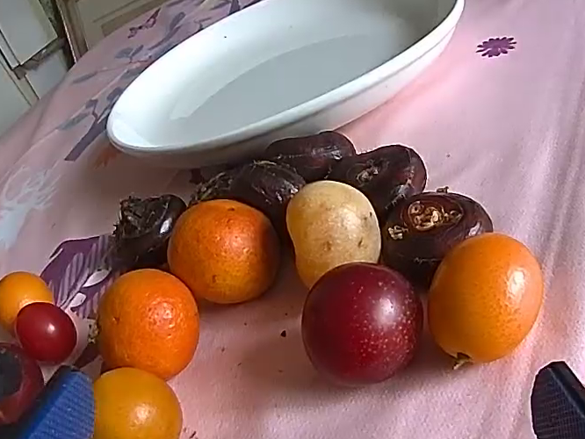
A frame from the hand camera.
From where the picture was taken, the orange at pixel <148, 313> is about 19 cm away.
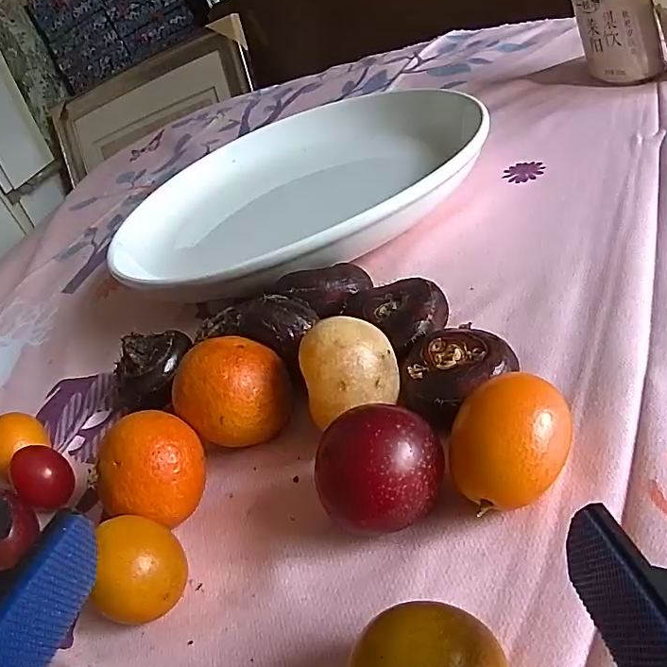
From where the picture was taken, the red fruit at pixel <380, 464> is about 16 cm away.
